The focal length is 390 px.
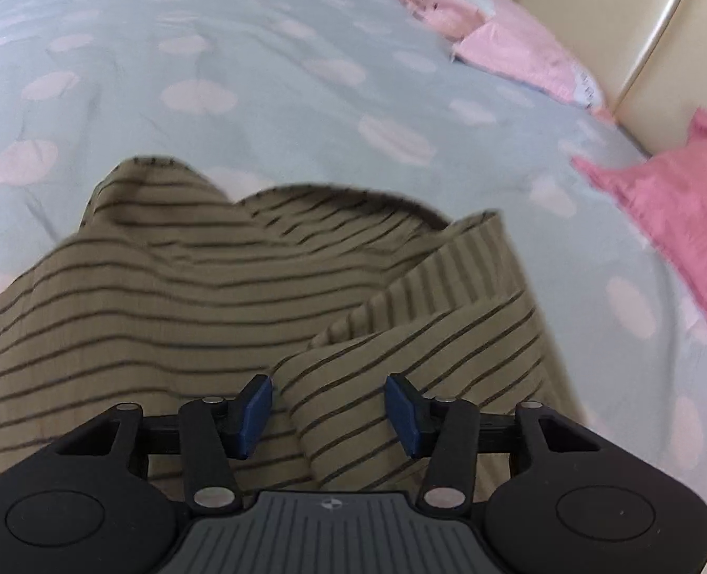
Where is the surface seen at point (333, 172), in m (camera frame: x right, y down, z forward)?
(-0.015, -0.087, 0.290)

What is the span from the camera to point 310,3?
0.59 meters

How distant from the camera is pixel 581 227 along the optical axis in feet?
1.19

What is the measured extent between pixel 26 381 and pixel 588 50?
3.708 feet

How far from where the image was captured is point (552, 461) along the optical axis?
0.207 feet

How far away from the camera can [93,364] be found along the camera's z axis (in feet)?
0.43

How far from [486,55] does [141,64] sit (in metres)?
0.57

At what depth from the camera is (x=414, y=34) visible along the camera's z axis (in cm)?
62.0

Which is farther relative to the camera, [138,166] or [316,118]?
[316,118]

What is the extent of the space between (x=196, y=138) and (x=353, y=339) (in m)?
0.21

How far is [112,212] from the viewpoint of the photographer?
16.2 cm

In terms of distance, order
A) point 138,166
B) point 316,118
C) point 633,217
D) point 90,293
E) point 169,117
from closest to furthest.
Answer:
point 90,293
point 138,166
point 169,117
point 316,118
point 633,217

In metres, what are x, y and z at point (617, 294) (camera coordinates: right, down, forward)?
(0.253, 0.006, 0.315)

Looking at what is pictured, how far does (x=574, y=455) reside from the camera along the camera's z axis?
0.06m

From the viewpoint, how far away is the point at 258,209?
0.775 ft

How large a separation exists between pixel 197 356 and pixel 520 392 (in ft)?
0.50

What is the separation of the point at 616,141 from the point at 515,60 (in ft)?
0.86

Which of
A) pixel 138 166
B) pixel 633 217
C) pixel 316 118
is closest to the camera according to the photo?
pixel 138 166

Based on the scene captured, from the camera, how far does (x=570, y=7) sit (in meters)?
0.70

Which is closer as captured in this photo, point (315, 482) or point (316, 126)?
point (315, 482)

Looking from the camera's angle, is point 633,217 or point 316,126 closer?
point 316,126

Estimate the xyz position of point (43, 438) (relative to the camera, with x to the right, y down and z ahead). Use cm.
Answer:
(-12.7, 6.3, 11.5)

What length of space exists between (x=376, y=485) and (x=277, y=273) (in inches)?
4.70
